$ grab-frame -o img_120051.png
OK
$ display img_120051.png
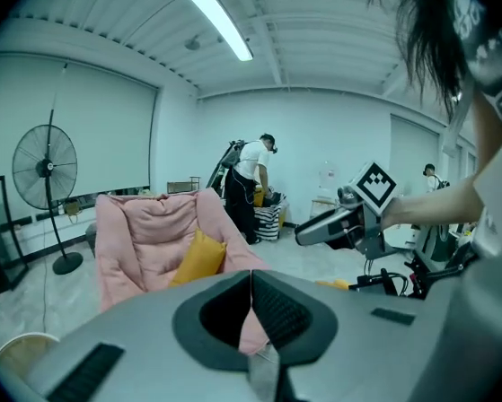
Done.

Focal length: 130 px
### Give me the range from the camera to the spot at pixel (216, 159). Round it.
That's 2.9 m.

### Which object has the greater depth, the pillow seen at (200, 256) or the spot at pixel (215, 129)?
The spot at pixel (215, 129), I'd say.

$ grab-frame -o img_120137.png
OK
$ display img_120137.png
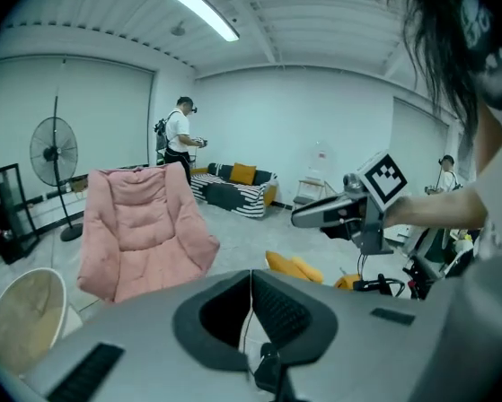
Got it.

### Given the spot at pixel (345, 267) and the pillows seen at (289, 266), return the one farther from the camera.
The spot at pixel (345, 267), I'd say.

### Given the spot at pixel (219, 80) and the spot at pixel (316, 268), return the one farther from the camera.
The spot at pixel (219, 80) is farther.

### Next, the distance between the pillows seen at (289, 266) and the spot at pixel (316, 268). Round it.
Roughly 0.7 m.

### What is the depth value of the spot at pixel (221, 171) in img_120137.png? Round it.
Approximately 2.9 m.

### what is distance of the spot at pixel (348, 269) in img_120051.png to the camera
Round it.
It's roughly 1.3 m from the lens.

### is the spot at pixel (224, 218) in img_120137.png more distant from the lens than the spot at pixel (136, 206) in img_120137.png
yep

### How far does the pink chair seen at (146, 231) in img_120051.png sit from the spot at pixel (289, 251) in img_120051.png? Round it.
I'd say 1.7 m.

